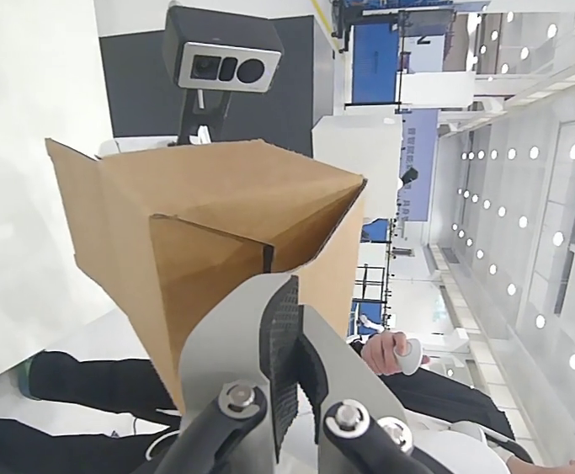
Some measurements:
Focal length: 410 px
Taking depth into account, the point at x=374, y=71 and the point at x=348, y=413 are 715.3 centimetres apart.
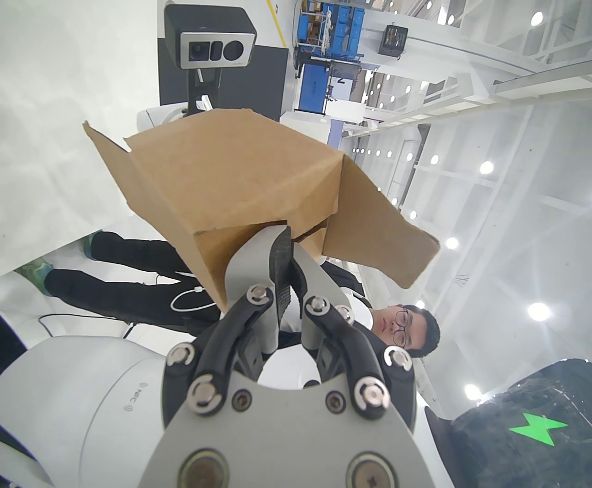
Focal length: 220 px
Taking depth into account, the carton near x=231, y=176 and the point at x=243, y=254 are 4.6 centimetres apart.
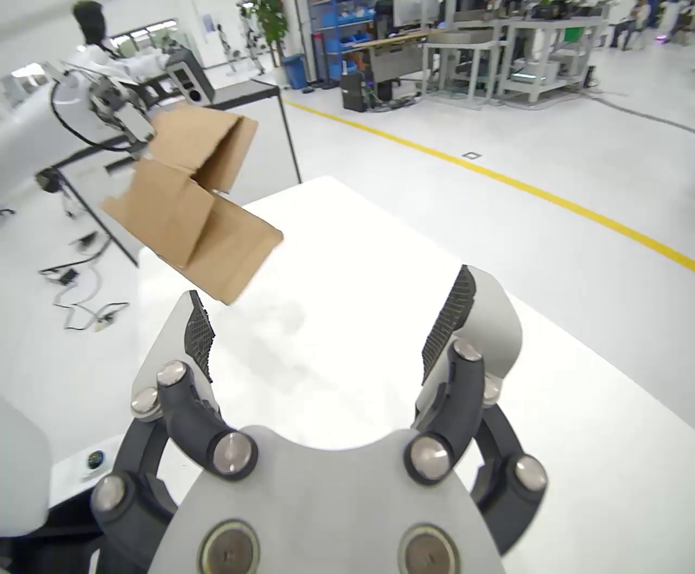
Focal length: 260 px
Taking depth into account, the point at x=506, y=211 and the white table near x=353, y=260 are 149.2 centimetres apart.
